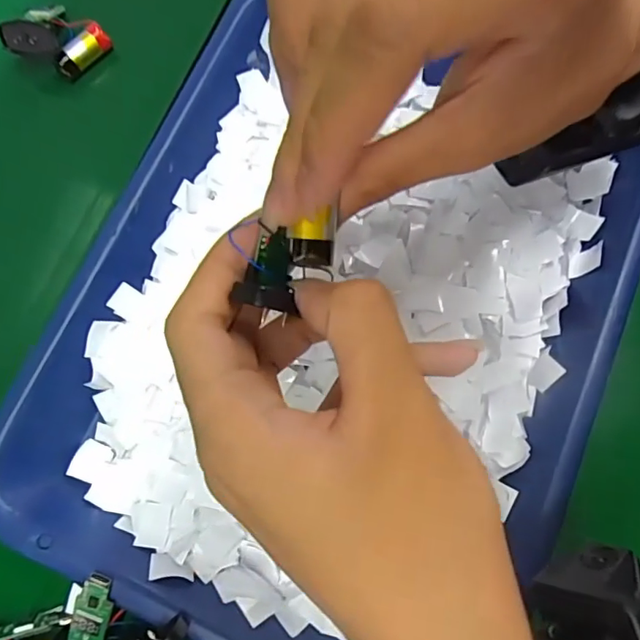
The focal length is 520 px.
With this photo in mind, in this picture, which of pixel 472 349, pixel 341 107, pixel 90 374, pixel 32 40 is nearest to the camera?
pixel 341 107

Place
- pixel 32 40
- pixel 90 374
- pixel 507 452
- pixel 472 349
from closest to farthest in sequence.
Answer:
pixel 472 349 < pixel 507 452 < pixel 90 374 < pixel 32 40

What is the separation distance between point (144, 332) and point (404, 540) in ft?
0.638

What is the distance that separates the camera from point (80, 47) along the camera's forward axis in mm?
326

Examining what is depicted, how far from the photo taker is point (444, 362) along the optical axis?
16.6 cm

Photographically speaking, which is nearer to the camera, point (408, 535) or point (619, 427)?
point (408, 535)

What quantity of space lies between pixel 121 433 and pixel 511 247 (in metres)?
0.217

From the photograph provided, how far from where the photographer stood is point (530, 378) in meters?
0.250

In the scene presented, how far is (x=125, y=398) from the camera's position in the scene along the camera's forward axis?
26.3 centimetres

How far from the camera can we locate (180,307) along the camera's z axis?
15.3 cm

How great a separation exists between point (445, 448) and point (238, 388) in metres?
0.054

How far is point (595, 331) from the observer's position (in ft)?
0.786

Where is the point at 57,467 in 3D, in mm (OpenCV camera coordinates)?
(-130, 73, 250)

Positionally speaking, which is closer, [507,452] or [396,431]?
[396,431]

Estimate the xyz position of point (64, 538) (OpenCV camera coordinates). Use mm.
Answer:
(-115, 99, 227)

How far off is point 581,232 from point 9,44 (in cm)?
34.9

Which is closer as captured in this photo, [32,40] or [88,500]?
[88,500]

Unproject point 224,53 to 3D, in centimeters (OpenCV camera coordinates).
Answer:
(-5.1, -14.3, 28.1)

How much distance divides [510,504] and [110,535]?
18.3 cm

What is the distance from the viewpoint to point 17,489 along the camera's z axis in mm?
233

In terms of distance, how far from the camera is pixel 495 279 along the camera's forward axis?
0.839 ft

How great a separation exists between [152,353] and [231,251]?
12.7 cm

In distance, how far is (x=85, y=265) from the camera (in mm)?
265
